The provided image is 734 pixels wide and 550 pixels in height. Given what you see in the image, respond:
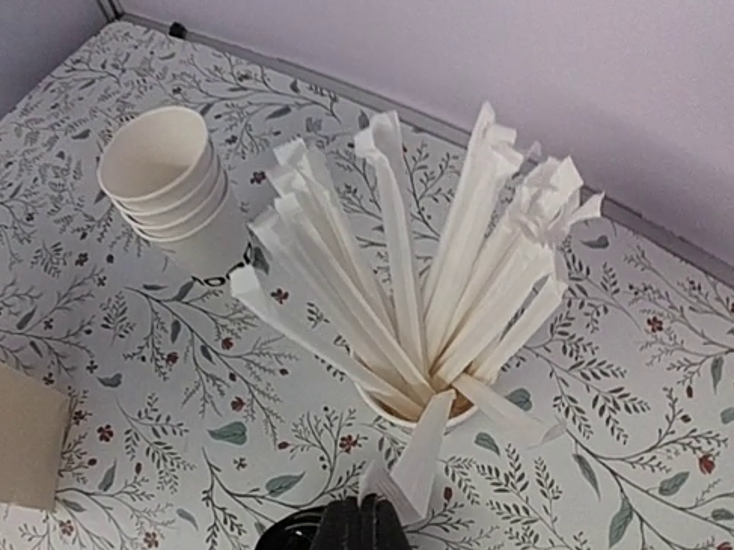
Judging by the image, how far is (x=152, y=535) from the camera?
0.35 meters

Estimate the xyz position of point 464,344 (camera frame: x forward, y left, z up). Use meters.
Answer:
(0.279, -0.054, -0.038)

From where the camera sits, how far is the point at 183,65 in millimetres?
632

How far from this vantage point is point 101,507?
0.37 metres

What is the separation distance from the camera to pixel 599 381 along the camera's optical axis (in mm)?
377

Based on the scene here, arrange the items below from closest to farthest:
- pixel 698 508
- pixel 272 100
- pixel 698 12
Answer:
pixel 698 12, pixel 698 508, pixel 272 100

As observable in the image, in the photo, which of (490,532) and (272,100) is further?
(272,100)

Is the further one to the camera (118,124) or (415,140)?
(118,124)

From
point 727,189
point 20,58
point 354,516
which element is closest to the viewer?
point 354,516

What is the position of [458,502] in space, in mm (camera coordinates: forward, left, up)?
(348, -68, -167)

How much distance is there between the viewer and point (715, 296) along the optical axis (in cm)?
39.3

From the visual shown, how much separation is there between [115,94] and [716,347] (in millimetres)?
768

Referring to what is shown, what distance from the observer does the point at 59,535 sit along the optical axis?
14.02 inches

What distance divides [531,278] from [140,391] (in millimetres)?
355

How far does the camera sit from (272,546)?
0.962 ft

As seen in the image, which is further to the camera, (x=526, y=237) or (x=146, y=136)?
(x=146, y=136)

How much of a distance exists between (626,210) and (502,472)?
281 millimetres

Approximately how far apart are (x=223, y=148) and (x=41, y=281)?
0.835 feet

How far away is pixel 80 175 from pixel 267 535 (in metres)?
0.48

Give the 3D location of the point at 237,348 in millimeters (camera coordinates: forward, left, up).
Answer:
(427, 110, -63)

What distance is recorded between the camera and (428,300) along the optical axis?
29.5 cm

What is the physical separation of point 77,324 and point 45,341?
42 millimetres

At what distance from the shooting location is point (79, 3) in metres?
0.71
